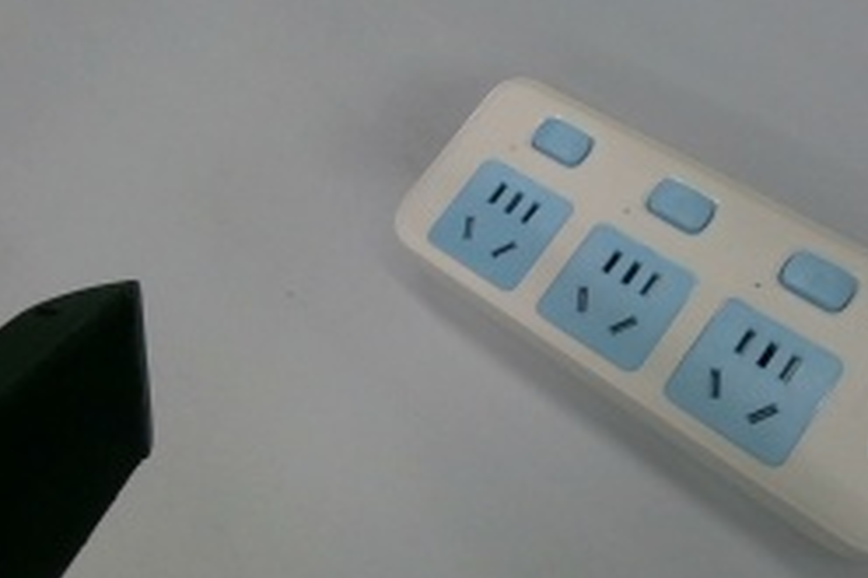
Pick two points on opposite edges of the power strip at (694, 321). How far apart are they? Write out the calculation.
True size: about 7.1 cm
Edge pixels: (634, 408), (776, 204)
Size in pixels = sqrt((776 - 634)^2 + (408 - 204)^2) = 249 px
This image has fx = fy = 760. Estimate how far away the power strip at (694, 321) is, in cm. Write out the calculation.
Distance = focal length * true size / size in pixels = 760 * 7.1 / 249 = 21.7 cm
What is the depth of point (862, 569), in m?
0.197
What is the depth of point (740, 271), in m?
0.209
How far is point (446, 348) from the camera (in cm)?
25.1
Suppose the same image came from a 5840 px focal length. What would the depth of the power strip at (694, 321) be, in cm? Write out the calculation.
Distance = focal length * true size / size in pixels = 5840 * 7.1 / 249 = 166.5 cm
